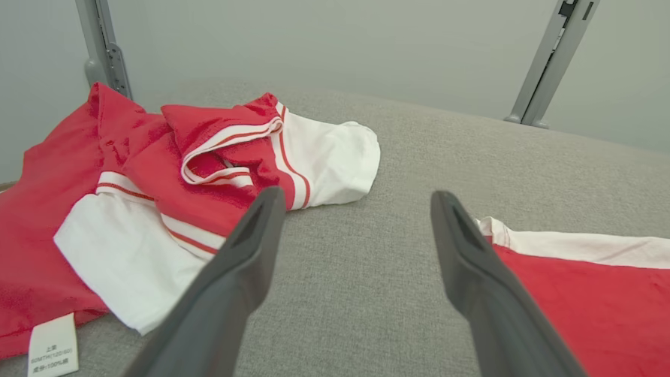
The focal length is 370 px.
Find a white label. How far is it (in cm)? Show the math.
Pixel: (54, 357)
Endpoints: (29, 350), (76, 346)
Span in pixels = √((76 − 29)² + (350 − 346)²) = 47 px
Physical span ≈ 2.7 cm
Distance = focal length × physical span ÷ span in pixels = 370 × 2.7 ÷ 47 = 21.3 cm
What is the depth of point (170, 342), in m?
0.06
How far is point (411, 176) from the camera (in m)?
0.35
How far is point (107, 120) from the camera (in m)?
0.35
